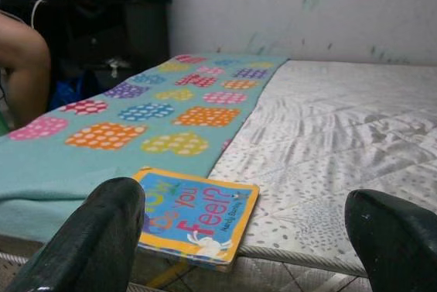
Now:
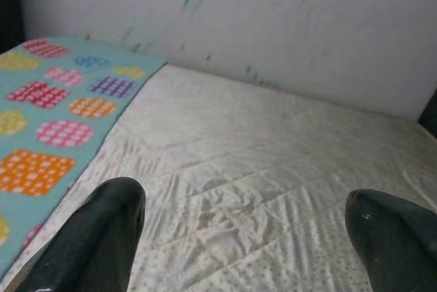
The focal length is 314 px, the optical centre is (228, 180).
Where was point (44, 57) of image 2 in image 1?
[191, 63]
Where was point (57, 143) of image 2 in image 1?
[221, 102]
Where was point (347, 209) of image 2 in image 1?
on the gripper
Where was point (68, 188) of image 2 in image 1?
[242, 122]
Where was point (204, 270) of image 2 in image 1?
[396, 165]
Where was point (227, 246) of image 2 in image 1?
[412, 151]
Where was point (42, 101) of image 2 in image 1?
[200, 83]
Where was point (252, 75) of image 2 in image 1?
[378, 55]
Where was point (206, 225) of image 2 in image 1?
[380, 141]
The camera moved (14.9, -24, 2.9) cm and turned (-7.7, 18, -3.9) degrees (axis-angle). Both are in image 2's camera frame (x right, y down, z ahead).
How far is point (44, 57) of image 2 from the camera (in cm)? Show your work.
In image 1: (191, 63)
Lens distortion: small
Without the rotation = (191, 63) rotated by (7.7, -18, 3.9) degrees = (88, -8)
Disparity in y = -8 - 57 = -65 px
Pixels from centre = -8 - 180 = -188 px
Depth = (focal length * move down - pixels from centre * move ahead) / disparity = (314 * (-24) - (-188) * 2.9) / (-65) = (-7536 - (-545.2)) / (-65) = -6990.8 / (-65) = 107.6 cm
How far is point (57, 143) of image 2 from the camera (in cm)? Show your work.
In image 1: (221, 102)
Lens distortion: small
Without the rotation = (221, 102) rotated by (7.7, -18, 3.9) degrees = (123, 45)
Disparity in y = 45 - 143 = -98 px
Pixels from centre = 45 - 180 = -135 px
Depth = (focal length * move down - pixels from centre * move ahead) / disparity = (314 * (-24) - (-135) * 2.9) / (-98) = (-7536 - (-391.5)) / (-98) = -7144.5 / (-98) = 72.9 cm
